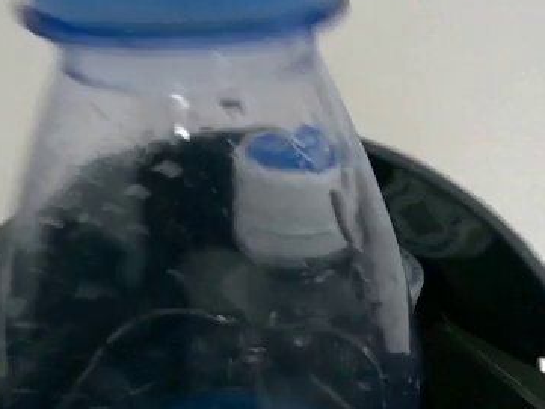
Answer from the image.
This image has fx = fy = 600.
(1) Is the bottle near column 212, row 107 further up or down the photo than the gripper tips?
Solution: up
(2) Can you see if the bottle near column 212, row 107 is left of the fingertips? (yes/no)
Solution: yes
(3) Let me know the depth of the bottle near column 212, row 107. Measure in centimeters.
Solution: around 42cm
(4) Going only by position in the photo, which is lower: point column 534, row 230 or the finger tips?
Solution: the finger tips
